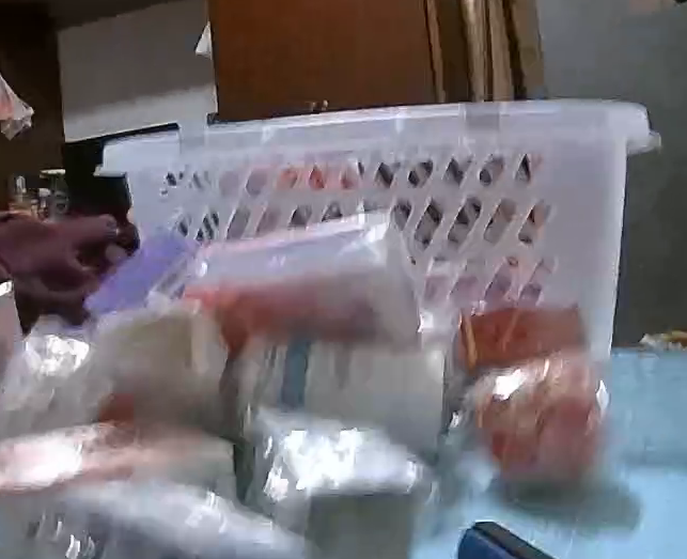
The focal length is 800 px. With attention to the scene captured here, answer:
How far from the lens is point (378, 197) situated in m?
0.36

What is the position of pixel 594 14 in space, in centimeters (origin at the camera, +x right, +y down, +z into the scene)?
(88.4, -90.9, 255.4)

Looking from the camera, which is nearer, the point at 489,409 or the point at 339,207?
the point at 489,409

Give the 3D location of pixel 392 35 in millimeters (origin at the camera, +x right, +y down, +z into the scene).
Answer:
(173, -779, 2483)

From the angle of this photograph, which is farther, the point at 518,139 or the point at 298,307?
the point at 518,139

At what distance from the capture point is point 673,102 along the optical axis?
8.270 ft

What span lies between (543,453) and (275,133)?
19.7 cm

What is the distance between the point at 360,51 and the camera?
2.53 meters

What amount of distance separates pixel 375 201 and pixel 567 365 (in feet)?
0.46

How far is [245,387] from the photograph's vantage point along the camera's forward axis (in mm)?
252

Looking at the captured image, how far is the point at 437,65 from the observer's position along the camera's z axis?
2.47 metres

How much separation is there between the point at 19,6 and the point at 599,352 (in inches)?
132.77

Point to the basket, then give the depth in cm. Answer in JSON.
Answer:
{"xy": [380, 191], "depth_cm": 36.0}

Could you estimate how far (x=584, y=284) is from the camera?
351mm

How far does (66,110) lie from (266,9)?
4.613 ft

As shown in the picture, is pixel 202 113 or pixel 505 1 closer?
pixel 505 1

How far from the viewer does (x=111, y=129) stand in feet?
11.36

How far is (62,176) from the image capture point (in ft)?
11.05
